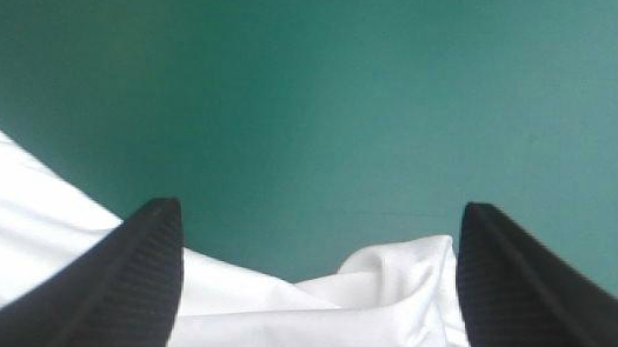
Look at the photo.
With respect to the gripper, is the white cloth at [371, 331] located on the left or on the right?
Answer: Right
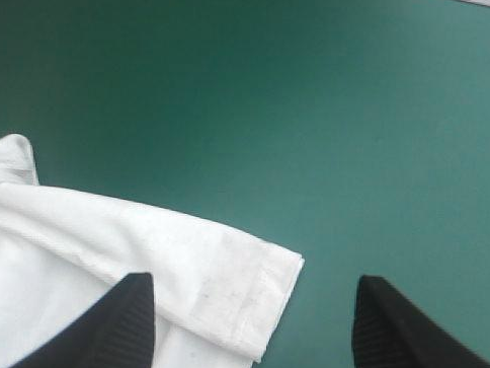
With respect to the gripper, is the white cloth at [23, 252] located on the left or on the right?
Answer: Left
